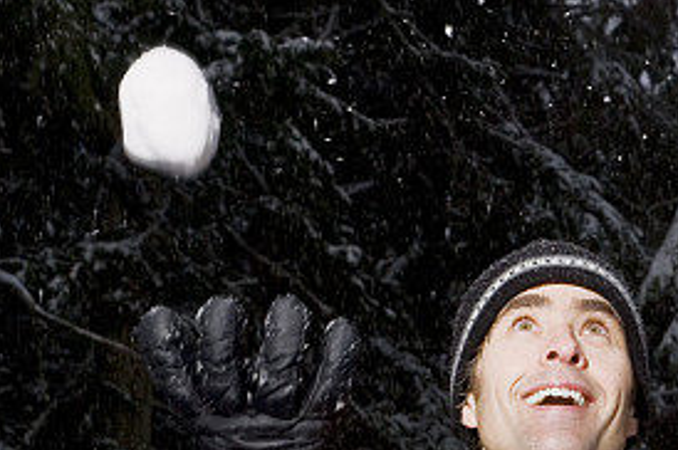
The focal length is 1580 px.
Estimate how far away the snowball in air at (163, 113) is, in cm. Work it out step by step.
Edge pixels: (169, 46), (169, 177)
Physical size ≈ 25.1 cm
Apparent size = 177 − 46 = 131 px
Depth = focal length × physical size ÷ apparent size = 1580 × 25.1 ÷ 131 = 302.7 cm
